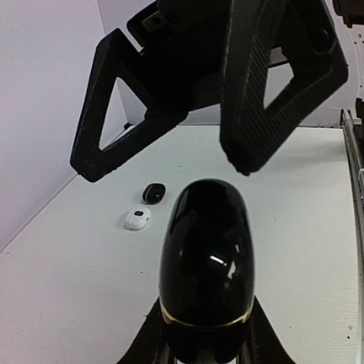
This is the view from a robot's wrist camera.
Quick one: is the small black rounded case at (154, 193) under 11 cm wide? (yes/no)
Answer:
yes
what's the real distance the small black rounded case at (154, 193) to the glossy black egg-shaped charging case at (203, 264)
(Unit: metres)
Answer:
0.548
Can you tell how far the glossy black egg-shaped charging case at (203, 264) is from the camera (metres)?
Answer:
0.069
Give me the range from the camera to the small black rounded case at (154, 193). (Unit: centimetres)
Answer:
60.2
